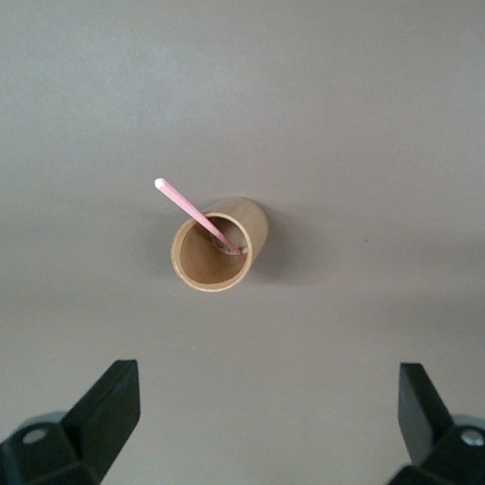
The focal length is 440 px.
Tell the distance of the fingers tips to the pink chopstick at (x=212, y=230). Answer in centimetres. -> ~27.9 cm
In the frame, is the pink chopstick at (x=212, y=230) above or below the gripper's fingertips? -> above
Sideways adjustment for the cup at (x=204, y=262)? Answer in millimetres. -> 96 mm to the left
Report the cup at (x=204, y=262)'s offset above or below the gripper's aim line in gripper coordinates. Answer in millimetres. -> 35 mm down
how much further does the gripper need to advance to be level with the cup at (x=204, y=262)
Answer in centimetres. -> ~33.2 cm
